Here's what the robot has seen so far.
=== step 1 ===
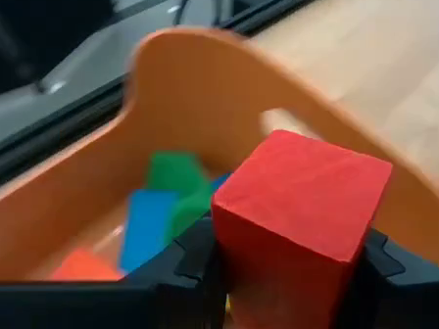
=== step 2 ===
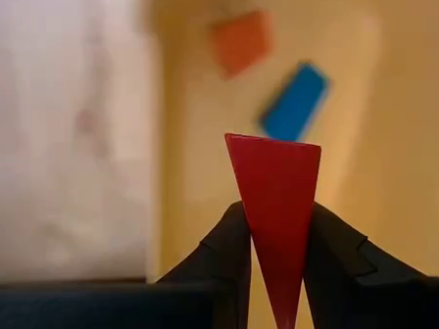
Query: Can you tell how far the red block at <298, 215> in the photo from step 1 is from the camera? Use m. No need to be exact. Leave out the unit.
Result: 0.07
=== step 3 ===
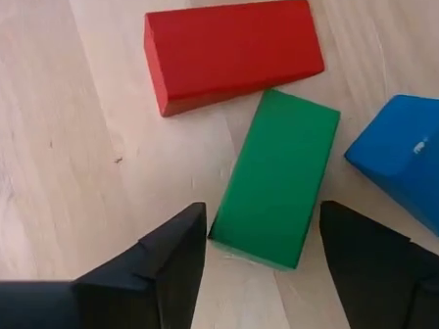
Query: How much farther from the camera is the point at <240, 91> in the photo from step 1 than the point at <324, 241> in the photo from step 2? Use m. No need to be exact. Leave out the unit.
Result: 0.10
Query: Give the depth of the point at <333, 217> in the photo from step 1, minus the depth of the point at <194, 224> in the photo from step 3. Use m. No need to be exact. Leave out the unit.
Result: -0.02
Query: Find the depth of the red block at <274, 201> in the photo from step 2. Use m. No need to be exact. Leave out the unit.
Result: 0.08
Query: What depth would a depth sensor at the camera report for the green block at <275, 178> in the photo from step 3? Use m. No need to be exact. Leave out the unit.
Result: 0.11
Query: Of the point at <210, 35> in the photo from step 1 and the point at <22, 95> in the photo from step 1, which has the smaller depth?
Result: point at <210, 35> in the photo from step 1
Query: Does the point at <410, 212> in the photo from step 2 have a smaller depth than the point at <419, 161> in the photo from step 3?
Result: no
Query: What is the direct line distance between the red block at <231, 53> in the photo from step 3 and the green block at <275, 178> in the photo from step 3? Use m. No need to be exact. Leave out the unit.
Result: 0.04
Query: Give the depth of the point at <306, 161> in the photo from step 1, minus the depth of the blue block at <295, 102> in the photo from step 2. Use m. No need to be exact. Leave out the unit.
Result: -0.17
